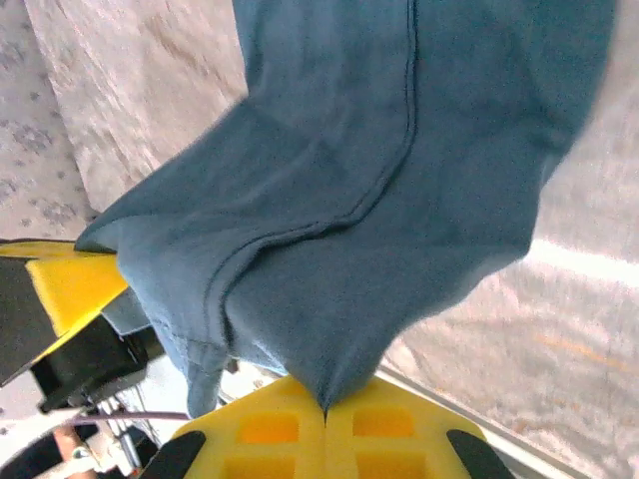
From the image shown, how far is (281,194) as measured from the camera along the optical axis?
0.609ft

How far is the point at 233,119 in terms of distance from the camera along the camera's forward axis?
241mm

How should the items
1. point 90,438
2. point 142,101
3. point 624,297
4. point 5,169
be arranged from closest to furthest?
point 624,297 < point 142,101 < point 5,169 < point 90,438

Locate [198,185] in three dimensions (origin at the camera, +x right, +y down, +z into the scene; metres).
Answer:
(-0.061, -0.027, 0.194)

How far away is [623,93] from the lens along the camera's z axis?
0.126 m

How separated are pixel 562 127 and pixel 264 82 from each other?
16.0 centimetres

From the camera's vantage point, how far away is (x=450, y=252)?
0.149 metres

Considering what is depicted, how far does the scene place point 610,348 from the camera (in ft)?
0.511

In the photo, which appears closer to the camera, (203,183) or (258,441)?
(258,441)

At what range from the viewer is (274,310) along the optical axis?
3.97 inches

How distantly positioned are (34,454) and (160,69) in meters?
1.332

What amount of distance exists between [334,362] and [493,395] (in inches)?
6.29

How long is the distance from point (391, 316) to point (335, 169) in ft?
0.357

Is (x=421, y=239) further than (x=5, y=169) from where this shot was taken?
No

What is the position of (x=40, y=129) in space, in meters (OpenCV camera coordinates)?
(-0.412, -0.163, 0.567)

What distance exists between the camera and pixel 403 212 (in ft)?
0.550

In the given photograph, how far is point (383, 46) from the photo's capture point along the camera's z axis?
169mm

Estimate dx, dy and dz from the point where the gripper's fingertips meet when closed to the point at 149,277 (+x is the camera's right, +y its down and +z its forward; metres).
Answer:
(-0.062, -0.022, 0.044)

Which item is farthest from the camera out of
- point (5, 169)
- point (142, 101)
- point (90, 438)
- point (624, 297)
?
point (90, 438)

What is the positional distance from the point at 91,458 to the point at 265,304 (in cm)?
145.0

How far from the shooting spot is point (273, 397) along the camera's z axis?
76 mm

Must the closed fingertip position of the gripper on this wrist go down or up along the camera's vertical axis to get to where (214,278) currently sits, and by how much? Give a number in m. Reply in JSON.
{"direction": "up", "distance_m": 0.024}

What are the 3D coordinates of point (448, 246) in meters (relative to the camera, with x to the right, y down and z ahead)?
(0.051, 0.003, 0.156)

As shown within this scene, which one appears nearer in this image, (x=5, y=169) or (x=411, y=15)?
(x=411, y=15)

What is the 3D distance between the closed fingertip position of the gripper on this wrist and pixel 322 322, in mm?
16

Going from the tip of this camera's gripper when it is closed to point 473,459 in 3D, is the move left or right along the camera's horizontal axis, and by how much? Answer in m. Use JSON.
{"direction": "right", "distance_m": 0.021}

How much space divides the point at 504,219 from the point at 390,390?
99 mm
